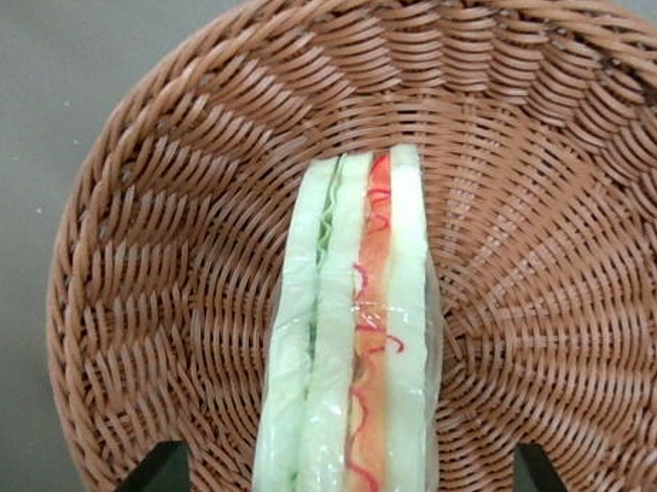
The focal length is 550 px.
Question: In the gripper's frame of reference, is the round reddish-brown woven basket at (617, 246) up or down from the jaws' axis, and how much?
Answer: up by 51 millimeters

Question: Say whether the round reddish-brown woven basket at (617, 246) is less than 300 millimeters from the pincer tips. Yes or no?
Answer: yes

